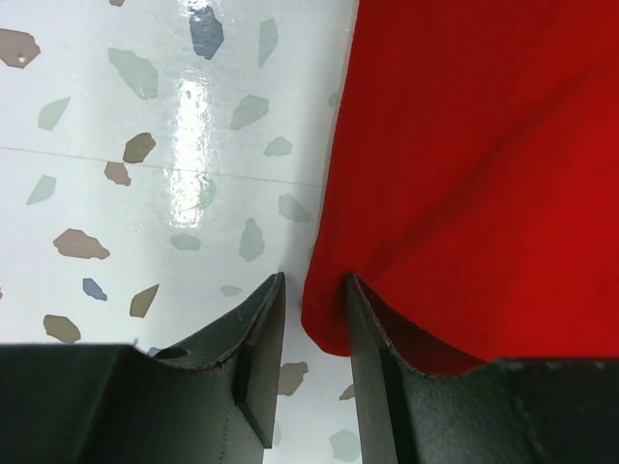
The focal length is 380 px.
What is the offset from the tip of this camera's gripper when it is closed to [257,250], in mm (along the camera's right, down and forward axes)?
(-22, -13, 2)

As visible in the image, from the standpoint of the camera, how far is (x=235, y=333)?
88 millimetres

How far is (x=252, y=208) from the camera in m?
0.146

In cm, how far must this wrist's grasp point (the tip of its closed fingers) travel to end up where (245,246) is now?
3.1

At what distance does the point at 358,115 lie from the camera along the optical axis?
13.3 cm

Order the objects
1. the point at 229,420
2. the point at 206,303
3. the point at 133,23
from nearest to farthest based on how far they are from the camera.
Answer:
1. the point at 229,420
2. the point at 133,23
3. the point at 206,303

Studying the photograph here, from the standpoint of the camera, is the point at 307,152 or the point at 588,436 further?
the point at 307,152

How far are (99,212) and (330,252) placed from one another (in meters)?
0.090

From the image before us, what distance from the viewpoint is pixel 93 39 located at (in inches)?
5.05

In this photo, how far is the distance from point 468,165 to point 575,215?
47 millimetres

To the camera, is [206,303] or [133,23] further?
[206,303]

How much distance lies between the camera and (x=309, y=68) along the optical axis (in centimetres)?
13.3

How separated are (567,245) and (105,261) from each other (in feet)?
0.598

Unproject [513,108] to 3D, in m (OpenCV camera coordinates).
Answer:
(0.069, -0.045, 0.132)

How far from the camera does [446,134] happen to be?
0.134 m

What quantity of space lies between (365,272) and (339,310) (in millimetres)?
19

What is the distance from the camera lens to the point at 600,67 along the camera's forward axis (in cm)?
12.9

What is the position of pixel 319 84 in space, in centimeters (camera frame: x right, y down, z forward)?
(0.1, -5.4, 13.4)

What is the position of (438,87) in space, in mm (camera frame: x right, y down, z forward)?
(42, -52, 130)

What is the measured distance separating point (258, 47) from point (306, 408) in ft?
0.493

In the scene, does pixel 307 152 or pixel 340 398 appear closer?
pixel 307 152

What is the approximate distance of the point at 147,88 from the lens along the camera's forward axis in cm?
13.3

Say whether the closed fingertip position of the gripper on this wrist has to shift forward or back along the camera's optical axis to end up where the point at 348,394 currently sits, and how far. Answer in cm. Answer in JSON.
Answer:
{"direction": "forward", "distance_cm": 2.2}

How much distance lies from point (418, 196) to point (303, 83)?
0.190 feet

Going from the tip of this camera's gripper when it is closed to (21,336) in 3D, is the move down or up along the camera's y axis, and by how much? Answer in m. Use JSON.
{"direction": "down", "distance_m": 0.024}

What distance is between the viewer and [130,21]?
12.7 cm

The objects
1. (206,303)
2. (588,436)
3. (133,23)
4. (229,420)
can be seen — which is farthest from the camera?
(206,303)
